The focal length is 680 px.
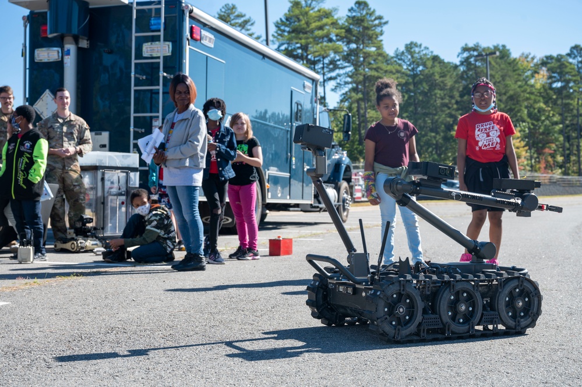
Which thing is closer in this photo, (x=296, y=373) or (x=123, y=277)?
(x=296, y=373)

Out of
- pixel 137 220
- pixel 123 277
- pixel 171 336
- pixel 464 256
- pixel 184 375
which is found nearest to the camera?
pixel 184 375

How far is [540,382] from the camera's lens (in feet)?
10.3

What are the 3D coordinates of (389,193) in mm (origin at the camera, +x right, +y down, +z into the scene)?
(569, 0, 3947)

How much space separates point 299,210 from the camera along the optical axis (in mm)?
15430

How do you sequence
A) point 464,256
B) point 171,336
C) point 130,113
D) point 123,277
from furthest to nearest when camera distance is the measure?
point 130,113 → point 123,277 → point 464,256 → point 171,336

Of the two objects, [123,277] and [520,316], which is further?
[123,277]

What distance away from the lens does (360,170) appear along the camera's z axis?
123ft

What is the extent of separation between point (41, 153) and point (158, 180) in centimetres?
165

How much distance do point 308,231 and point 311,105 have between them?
111 inches

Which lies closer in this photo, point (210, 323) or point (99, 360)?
point (99, 360)

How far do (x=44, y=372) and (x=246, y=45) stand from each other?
843 centimetres

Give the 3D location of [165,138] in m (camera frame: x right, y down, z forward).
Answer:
(-1.30, -0.57, 7.09)

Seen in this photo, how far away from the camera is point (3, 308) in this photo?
15.7 ft

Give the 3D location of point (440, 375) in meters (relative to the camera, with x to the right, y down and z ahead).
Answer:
(0.71, 0.86, 3.23)

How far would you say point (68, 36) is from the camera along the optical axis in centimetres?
987

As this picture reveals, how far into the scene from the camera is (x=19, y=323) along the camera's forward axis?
4324mm

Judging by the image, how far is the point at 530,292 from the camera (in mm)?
4133

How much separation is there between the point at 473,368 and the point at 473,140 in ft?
10.4

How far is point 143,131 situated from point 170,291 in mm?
4431

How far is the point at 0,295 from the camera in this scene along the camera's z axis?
5.32 m

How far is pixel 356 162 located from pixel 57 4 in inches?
1996

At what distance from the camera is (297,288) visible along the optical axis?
5.89m
